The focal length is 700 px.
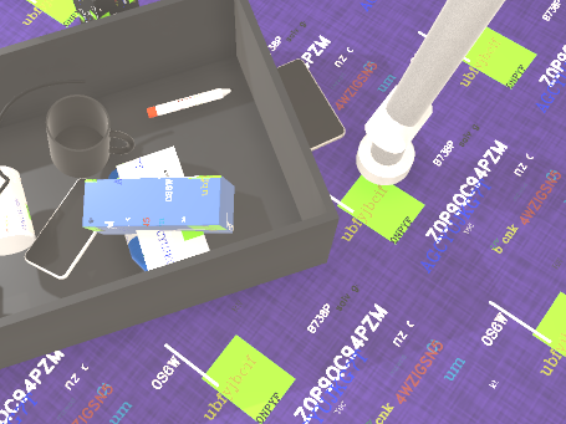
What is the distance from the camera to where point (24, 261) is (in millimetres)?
1033

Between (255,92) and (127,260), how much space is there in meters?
0.33

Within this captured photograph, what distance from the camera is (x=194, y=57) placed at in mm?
1151

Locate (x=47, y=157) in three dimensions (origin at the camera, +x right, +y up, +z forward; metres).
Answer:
(-0.375, 0.088, 1.104)

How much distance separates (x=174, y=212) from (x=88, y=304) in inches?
6.43

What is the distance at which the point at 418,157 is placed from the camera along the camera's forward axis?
3.698 ft

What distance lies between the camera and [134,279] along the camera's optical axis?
85.5 cm

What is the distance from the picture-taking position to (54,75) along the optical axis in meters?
1.06

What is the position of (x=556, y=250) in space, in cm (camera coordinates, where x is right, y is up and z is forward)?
(40.0, -5.8, 107.2)

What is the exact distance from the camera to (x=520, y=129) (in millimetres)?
1151

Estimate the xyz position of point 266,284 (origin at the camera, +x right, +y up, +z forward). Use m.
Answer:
(-0.024, -0.107, 1.036)

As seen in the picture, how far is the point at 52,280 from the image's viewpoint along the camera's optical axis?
1023mm

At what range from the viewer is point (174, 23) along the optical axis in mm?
1059

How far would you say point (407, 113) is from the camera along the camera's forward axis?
0.94 meters
